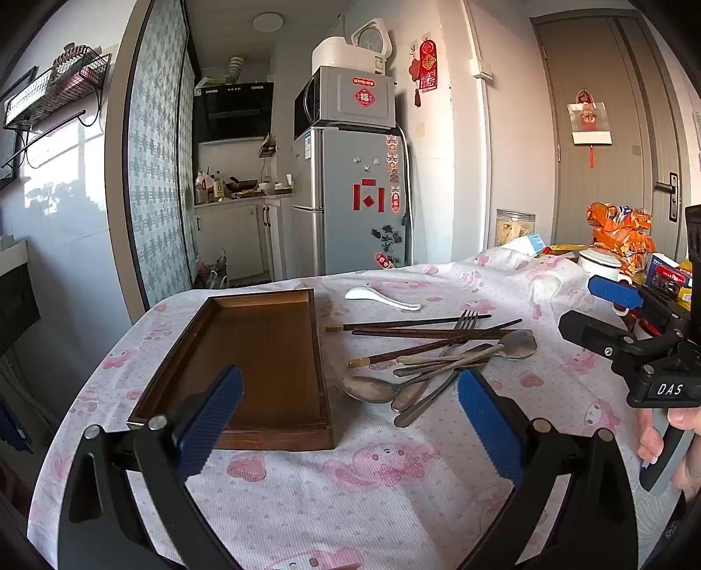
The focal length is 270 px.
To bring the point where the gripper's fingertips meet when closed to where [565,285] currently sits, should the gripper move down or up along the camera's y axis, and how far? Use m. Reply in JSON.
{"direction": "up", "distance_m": 0.043}

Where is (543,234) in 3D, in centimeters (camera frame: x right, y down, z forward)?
(108.2, -30.7, 117.8)

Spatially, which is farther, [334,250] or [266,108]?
[266,108]

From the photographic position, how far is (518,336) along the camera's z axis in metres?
0.276

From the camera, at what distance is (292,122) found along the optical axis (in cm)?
199.9

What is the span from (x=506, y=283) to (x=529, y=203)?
0.991m

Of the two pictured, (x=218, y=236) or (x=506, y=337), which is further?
(x=218, y=236)

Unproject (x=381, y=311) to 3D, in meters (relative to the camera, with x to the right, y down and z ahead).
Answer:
(0.050, 0.031, 0.405)

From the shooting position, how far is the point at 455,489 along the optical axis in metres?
0.137

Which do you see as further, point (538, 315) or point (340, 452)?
point (538, 315)

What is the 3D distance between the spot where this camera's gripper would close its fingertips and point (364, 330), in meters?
0.214

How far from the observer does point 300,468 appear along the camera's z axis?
0.164 m

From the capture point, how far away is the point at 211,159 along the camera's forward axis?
2.097 meters

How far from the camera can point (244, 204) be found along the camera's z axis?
198.5 centimetres

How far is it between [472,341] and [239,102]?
2624 mm

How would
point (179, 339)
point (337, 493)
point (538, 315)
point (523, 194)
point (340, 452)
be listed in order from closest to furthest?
point (337, 493)
point (340, 452)
point (179, 339)
point (538, 315)
point (523, 194)

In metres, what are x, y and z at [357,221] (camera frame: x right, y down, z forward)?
(0.035, -0.265, 1.010)

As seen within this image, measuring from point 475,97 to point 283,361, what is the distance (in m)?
1.103

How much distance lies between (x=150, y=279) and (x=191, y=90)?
193.4 cm

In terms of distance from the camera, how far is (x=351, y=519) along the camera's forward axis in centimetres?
12.4

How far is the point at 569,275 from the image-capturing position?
301 mm

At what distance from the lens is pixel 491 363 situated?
268mm

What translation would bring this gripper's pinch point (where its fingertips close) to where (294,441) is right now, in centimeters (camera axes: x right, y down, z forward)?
(-3.9, 7.6, 4.3)

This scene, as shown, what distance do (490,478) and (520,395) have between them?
0.107 meters

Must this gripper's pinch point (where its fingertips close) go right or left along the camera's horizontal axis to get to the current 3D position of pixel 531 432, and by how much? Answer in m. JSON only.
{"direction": "right", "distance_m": 0.055}

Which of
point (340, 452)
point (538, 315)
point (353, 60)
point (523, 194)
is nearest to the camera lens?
point (340, 452)

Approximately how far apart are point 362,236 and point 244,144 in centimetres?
192.7
